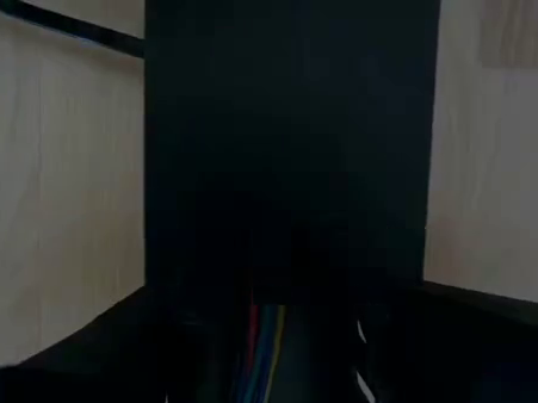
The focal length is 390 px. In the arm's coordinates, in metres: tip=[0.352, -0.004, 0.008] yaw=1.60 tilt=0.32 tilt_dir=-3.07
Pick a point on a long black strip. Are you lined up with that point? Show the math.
Long black strip: at (118, 41)
Where the gripper would land: (272, 285)
Gap right in the image ≈ -0.046 m
Gap up in the image ≈ 0.072 m
Image right, in the arm's axes = (cos(yaw), sin(yaw)) = (cos(1.60), sin(1.60)) = (-0.029, 1.000)
Image up, in the arm's axes = (-sin(yaw), cos(yaw)) = (-1.000, -0.029)
Move = gap right × image right + gap up × image up = -0.046 × (-0.029, 1.000) + 0.072 × (-1.000, -0.029) = (-0.071, -0.048) m
Target = tip + move = (0.352, -0.004) + (-0.071, -0.048) = (0.281, -0.052) m
Length of the move = √((-0.071)² + (-0.048)²) = 0.086 m
Lined up (within 0.02 m)? 0.086 ≥ 0.02, so no
